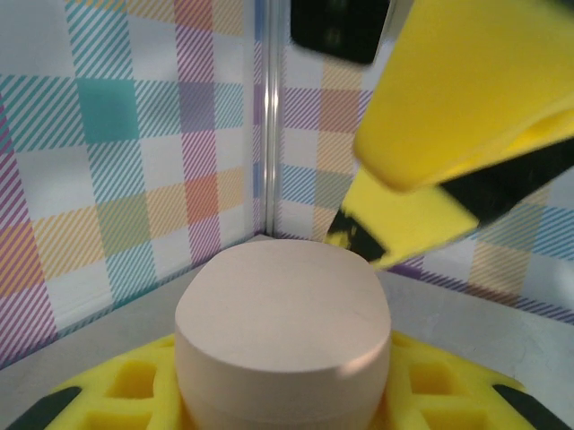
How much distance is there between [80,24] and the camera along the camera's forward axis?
45.1cm

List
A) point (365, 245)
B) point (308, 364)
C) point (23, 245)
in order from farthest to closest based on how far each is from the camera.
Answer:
1. point (23, 245)
2. point (365, 245)
3. point (308, 364)

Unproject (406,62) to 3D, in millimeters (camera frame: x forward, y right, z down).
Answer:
(60, 22, -27)

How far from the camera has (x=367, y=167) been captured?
70 mm

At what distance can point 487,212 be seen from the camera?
0.463 feet

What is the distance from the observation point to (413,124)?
0.062 m

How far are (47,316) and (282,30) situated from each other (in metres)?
0.688

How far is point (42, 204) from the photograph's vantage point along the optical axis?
455 mm

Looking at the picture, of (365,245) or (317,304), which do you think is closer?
(317,304)

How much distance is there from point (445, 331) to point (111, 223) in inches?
21.13

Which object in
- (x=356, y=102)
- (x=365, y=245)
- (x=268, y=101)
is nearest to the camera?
(x=365, y=245)

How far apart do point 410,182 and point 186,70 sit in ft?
2.062

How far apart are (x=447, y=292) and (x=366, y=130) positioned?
652 millimetres

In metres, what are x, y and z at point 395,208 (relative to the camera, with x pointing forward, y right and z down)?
(0.140, 0.045, -0.003)

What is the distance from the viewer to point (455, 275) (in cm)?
70.5

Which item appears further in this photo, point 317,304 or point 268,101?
point 268,101

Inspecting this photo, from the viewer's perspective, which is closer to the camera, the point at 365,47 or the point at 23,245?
the point at 365,47

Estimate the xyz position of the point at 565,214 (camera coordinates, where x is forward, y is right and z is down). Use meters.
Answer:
(0.582, 0.474, -0.003)

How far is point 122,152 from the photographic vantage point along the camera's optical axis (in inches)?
21.18

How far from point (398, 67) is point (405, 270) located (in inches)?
29.74

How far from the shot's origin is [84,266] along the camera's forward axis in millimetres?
521

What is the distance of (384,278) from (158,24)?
1.927ft

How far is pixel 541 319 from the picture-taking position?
1.840ft
